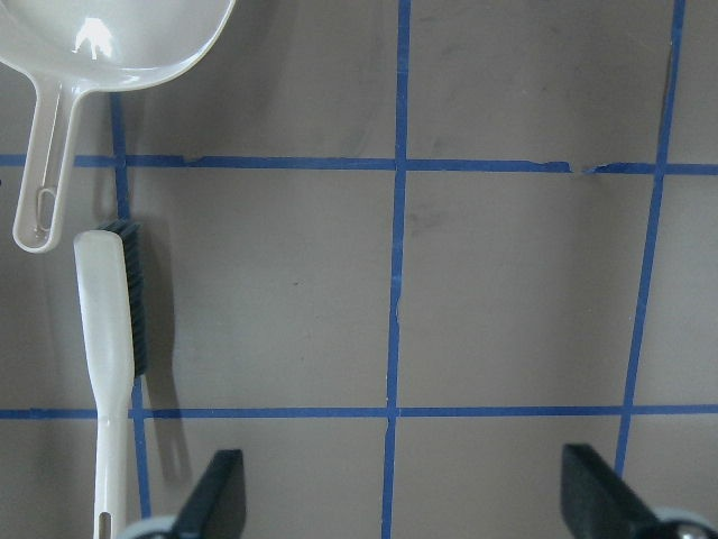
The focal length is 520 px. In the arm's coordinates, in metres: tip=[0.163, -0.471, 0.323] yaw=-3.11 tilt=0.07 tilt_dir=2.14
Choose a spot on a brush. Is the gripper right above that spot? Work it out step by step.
Brush: pixel (108, 252)
Where the gripper would land: (363, 279)
Error right in the image ≈ -0.204 m
Error up in the image ≈ 0.037 m
Image right, in the arm's axes = (cos(yaw), sin(yaw)) = (cos(-3.11), sin(-3.11)) = (-1.000, -0.032)
Image up, in the arm's axes = (-sin(yaw), cos(yaw)) = (0.032, -1.000)
Move = error right × image right + error up × image up = -0.204 × (-1.000, -0.032) + 0.037 × (0.032, -1.000) = (0.205, -0.030) m
New position = tip + move = (0.163, -0.471) + (0.205, -0.030) = (0.368, -0.501) m
Length of the move = √(0.205² + (-0.030)²) = 0.207 m
Lined up (within 0.02 m)? 0.207 ≥ 0.02, so no
